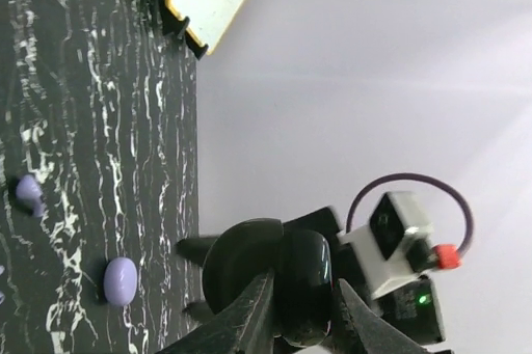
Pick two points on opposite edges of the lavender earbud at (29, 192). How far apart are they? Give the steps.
Actual size ≈ 2.3 cm
Endpoints: (19, 181), (44, 207)
Size in the image = √((44 − 19)² + (207 − 181)²) = 36 px
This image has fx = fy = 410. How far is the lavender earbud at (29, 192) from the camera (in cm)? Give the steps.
Depth = focal length × actual size / size in the image = 410 × 2.3 / 36 = 26.2 cm
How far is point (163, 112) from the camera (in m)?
0.581
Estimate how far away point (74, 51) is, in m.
0.334
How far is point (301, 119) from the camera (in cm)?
83.8
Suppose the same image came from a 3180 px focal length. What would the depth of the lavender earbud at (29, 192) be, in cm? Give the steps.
Depth = focal length × actual size / size in the image = 3180 × 2.3 / 36 = 203.2 cm
